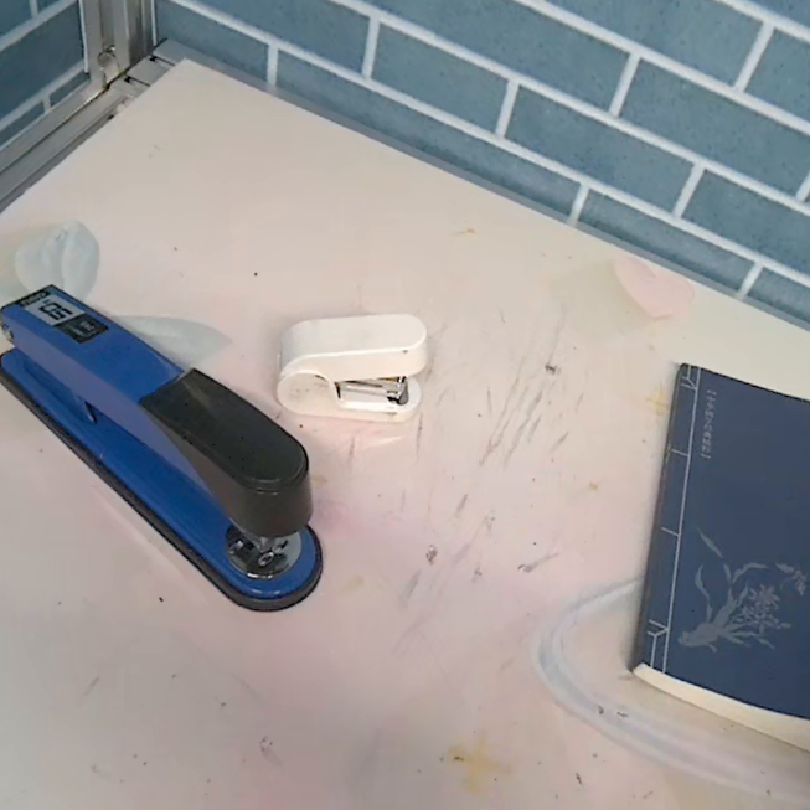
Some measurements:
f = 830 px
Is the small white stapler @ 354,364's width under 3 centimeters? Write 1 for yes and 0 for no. 0
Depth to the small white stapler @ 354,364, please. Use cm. 35.5 centimeters.
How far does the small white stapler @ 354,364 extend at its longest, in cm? 6.2 centimeters.
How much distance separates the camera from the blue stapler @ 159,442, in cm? 29.8 centimeters.
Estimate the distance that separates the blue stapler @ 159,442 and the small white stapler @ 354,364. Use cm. 8.9 centimeters.
